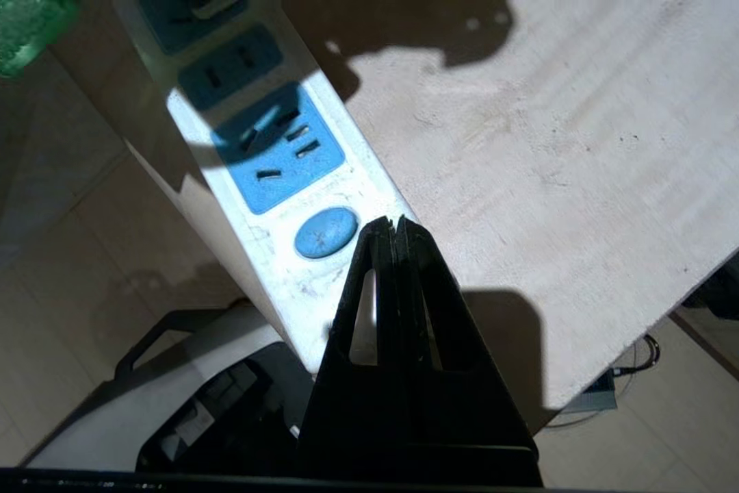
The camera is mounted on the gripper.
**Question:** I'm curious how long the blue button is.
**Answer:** 1.8 centimetres

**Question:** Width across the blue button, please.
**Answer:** 1.2 centimetres

